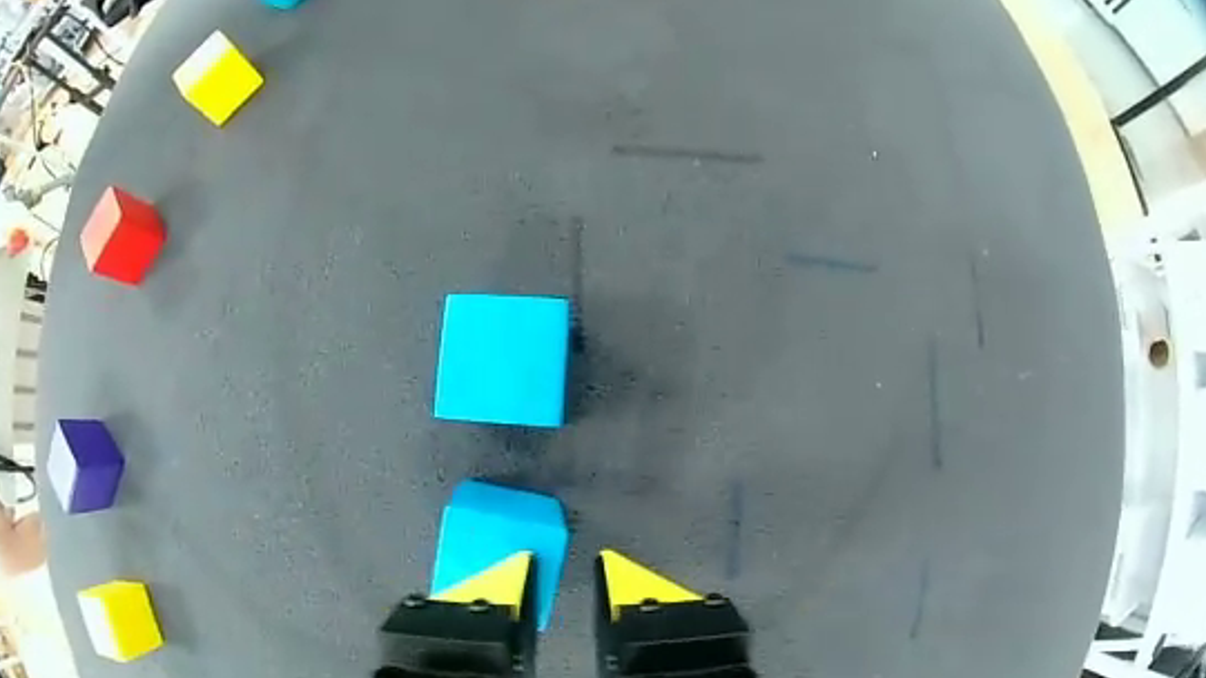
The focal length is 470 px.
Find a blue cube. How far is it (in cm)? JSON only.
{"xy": [502, 373], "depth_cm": 10.7}
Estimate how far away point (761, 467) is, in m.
0.135
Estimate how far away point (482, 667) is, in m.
0.070
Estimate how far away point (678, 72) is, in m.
0.144
